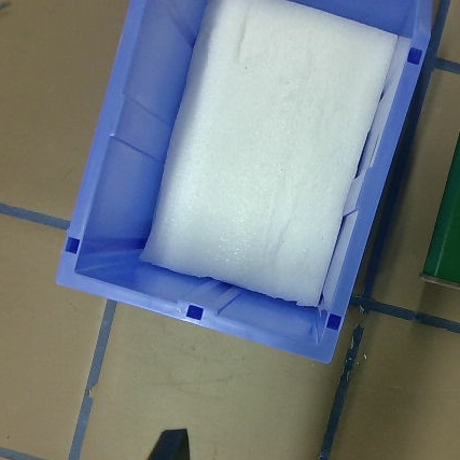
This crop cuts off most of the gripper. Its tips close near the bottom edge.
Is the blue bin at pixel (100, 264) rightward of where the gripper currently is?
no
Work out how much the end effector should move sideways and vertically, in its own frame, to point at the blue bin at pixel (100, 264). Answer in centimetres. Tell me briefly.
It's 16.4 centimetres left and 3.1 centimetres up.
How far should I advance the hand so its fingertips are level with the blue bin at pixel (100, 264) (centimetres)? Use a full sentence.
The blue bin at pixel (100, 264) lies ahead of the gripper tips, along the gripper axis, by 22.3 centimetres.
